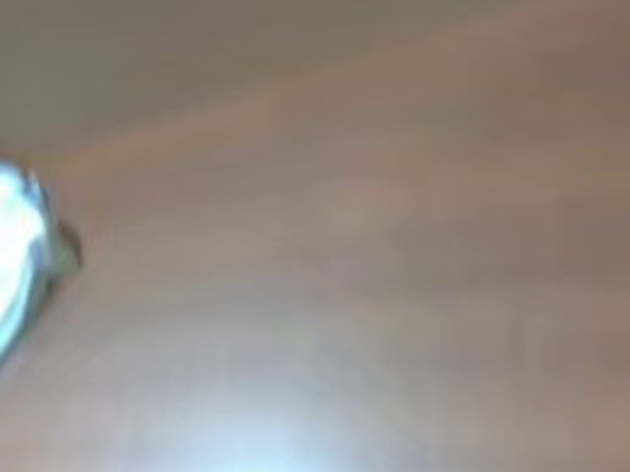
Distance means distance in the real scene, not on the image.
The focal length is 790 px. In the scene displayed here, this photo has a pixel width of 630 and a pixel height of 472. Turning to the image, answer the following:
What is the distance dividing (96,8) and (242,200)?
0.196 meters

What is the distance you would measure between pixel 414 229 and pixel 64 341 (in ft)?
0.974

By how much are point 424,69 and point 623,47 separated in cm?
13.6

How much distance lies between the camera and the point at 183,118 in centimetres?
71.3

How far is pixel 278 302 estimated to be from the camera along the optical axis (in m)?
0.496

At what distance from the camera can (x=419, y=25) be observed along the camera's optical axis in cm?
57.7

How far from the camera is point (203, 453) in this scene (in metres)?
0.449

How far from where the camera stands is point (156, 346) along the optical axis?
53.6cm

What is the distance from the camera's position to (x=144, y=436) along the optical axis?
485 mm

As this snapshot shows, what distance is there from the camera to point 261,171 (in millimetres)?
598

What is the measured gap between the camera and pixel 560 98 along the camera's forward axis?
0.476 meters

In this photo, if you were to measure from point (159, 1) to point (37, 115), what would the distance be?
0.726ft

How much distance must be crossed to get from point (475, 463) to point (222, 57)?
1.335ft

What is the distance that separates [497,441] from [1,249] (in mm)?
464

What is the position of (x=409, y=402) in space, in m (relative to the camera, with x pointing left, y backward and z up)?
(-0.048, -0.397, -0.085)

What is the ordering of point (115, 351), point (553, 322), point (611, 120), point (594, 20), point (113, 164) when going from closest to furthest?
point (553, 322) < point (611, 120) < point (594, 20) < point (115, 351) < point (113, 164)

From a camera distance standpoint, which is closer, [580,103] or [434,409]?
[434,409]

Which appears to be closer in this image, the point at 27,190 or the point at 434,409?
the point at 434,409

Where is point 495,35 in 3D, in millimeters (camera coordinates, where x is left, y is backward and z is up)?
(-118, -545, 131)

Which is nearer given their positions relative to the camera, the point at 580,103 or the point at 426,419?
the point at 426,419

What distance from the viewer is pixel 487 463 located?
354 millimetres

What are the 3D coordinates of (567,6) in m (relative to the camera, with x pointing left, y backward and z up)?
(-0.159, -0.524, 0.144)

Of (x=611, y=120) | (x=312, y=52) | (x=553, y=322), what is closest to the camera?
(x=553, y=322)
